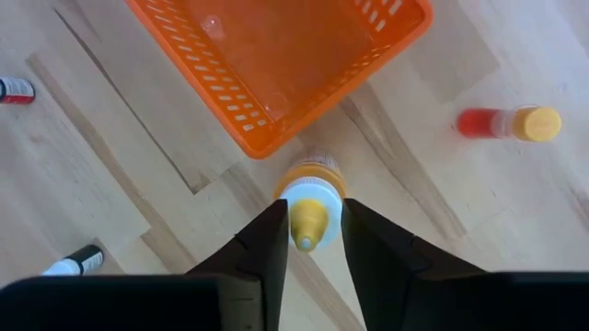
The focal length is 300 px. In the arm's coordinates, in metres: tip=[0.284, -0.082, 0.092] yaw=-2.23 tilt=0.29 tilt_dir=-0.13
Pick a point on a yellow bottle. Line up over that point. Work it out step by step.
Yellow bottle: at (311, 185)
Spot straight below the gripper: (322, 216)
Offset right in the picture: about -0.004 m
Offset up in the picture: about 0.012 m
Picture right, in the arm's axes = (cos(yaw), sin(yaw)) = (cos(-2.23), sin(-2.23)) = (-0.612, -0.790)
Picture up, in the arm's axes = (-sin(yaw), cos(yaw)) = (0.790, -0.612)
Move = offset right * picture right + offset up * picture up = -0.004 * (-0.612, -0.790) + 0.012 * (0.790, -0.612) = (0.012, -0.004) m
New position = tip + move = (0.284, -0.082) + (0.012, -0.004) = (0.296, -0.086) m
Length of the move = sqrt(0.012^2 + (-0.004)^2) = 0.013 m
Lined up already (within 0.02 m)? 0.013 < 0.02, so yes
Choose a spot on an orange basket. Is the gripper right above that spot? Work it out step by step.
Orange basket: at (272, 56)
Spot straight below the gripper: (322, 216)
Offset right in the picture: about -0.040 m
Offset up in the picture: about 0.081 m
Picture right, in the arm's axes = (cos(yaw), sin(yaw)) = (cos(-2.23), sin(-2.23)) = (-0.612, -0.790)
Picture up, in the arm's axes = (-sin(yaw), cos(yaw)) = (0.790, -0.612)
Move = offset right * picture right + offset up * picture up = -0.040 * (-0.612, -0.790) + 0.081 * (0.790, -0.612) = (0.088, -0.018) m
New position = tip + move = (0.284, -0.082) + (0.088, -0.018) = (0.372, -0.100) m
Length of the move = sqrt(0.088^2 + (-0.018)^2) = 0.090 m
Lined up (within 0.02 m)? 0.090 >= 0.02, so no
